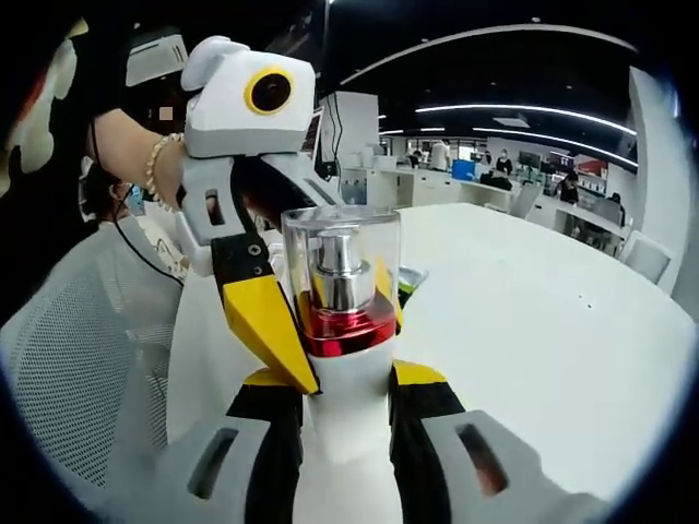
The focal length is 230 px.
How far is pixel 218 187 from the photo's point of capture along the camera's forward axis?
0.102 m

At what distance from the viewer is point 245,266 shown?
3.45 inches

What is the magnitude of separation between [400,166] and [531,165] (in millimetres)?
3341

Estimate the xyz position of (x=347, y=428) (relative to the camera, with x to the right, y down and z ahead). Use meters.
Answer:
(0.001, 0.079, 0.089)

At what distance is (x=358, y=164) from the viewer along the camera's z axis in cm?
405.9

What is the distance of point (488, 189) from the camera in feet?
7.777

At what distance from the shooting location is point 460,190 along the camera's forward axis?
2.349 metres

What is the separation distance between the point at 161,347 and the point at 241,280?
27.3cm

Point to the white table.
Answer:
(546, 306)

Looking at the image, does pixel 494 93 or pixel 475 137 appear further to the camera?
pixel 475 137

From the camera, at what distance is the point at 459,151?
5043mm

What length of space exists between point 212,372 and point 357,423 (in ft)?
0.623

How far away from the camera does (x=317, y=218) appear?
0.248 ft

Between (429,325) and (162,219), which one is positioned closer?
(429,325)

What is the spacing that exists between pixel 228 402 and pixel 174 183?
7.58 inches

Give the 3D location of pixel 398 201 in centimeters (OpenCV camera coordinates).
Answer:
(90.4, -106.8, 388.6)

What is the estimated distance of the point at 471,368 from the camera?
197mm

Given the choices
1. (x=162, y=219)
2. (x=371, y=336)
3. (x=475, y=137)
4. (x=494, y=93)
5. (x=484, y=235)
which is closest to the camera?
(x=371, y=336)
